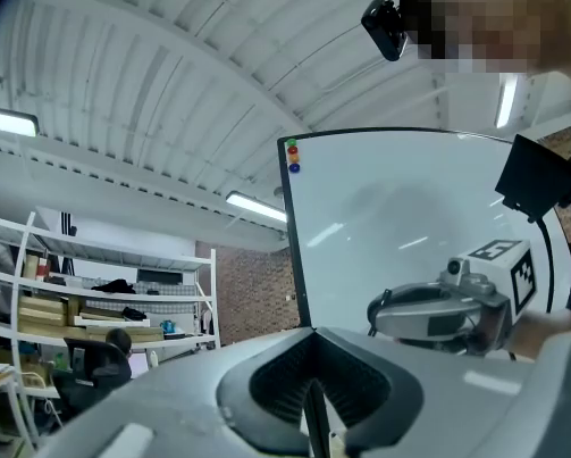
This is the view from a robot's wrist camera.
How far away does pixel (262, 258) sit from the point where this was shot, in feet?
about 13.4 feet

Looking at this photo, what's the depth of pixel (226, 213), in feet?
about 8.6 feet

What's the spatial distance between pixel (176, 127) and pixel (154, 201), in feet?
about 4.1 feet

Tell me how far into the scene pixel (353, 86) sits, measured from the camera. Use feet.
about 4.0 feet

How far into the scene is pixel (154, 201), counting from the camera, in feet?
about 7.2 feet

